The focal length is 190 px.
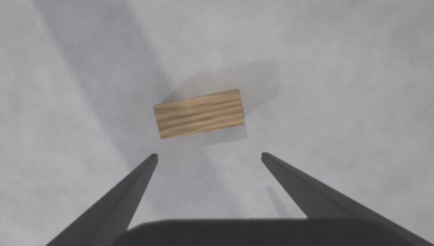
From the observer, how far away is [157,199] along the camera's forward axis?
24.1 centimetres

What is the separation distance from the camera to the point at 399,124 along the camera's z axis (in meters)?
0.239

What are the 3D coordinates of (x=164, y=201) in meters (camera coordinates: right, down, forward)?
(-0.072, 0.107, 0.242)

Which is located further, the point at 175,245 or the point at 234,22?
the point at 234,22

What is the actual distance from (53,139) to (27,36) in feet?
0.395

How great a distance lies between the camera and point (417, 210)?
26.1 centimetres

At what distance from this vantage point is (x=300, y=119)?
232mm

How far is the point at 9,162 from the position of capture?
0.220 meters

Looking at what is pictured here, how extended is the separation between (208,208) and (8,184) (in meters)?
0.280

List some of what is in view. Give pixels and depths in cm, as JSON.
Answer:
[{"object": "block", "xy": [199, 114], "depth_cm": 19.6}]

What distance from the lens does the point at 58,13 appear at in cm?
19.5

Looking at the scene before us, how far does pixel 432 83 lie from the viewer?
0.763 feet

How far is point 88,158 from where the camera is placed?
22.5cm

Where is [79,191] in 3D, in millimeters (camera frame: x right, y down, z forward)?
(-189, 95, 233)

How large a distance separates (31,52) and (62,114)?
76 mm

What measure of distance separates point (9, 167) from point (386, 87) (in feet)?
1.536
